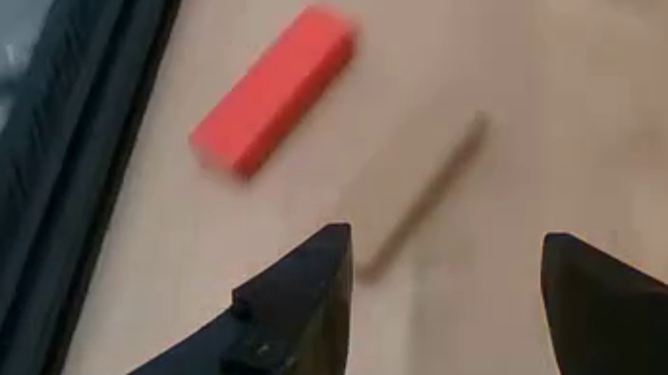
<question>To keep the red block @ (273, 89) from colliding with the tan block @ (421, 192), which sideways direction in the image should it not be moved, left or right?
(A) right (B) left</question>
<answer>(A)</answer>
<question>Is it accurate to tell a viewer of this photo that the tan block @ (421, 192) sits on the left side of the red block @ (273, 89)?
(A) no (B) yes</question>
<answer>(A)</answer>
